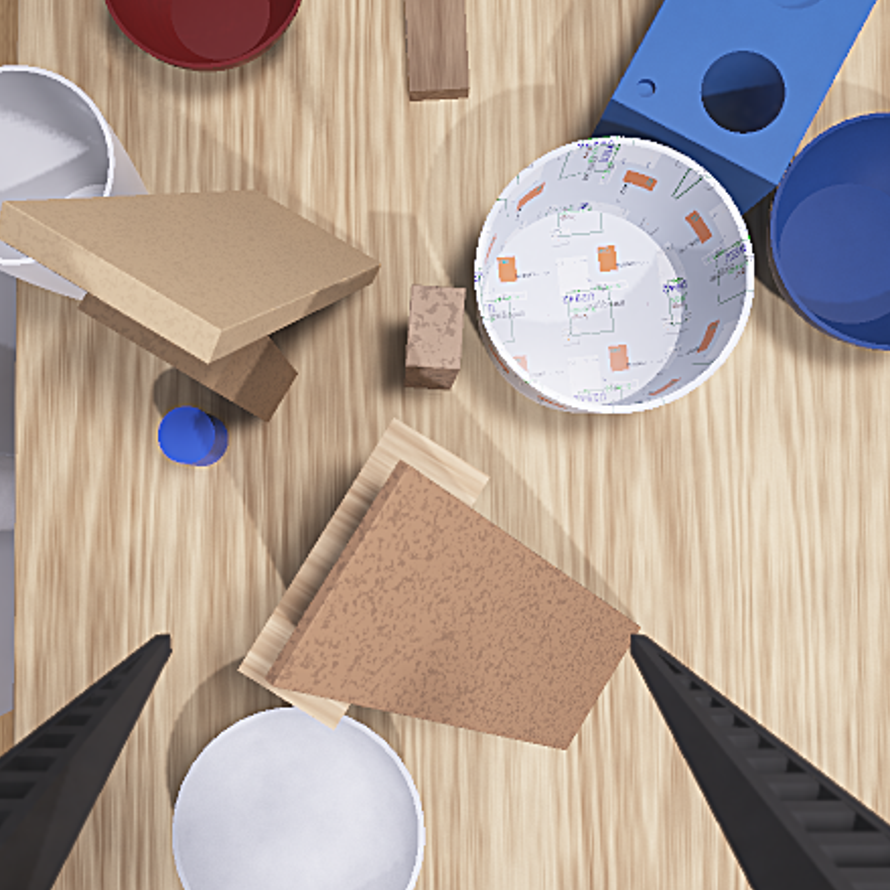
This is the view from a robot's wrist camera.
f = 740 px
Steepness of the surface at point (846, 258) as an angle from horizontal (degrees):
0 deg
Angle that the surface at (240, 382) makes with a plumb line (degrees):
0 deg
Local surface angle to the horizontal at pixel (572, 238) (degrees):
0 deg
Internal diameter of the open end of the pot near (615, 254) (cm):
13.0 cm
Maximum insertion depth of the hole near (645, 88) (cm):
0.3 cm
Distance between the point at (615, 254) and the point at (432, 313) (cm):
13.8 cm
